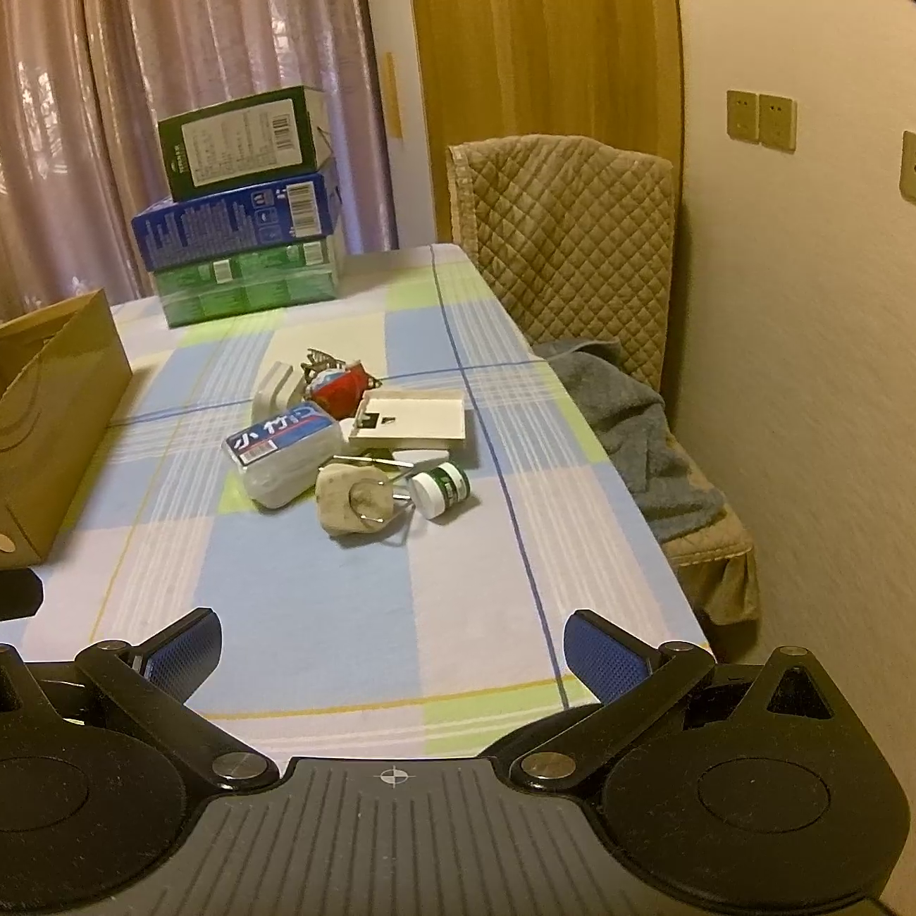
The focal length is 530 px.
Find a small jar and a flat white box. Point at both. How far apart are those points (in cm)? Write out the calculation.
Small jar: pixel (440, 489), depth: about 35.5 cm
Flat white box: pixel (409, 418), depth: about 43.6 cm
Offset across the image: about 6.1 cm
Depth offset = 43.6 - 35.5 = 8.1 cm
Distance = sqrt(offset across the image^2 + depth offset^2) = sqrt(6.1^2 + 8.1^2) = 10.1 cm
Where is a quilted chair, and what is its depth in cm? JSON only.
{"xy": [564, 232], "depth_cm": 80.1}
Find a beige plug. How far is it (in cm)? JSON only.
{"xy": [356, 504], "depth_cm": 34.8}
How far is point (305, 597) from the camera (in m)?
0.33
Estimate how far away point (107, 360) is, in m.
0.55
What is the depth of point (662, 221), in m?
0.78
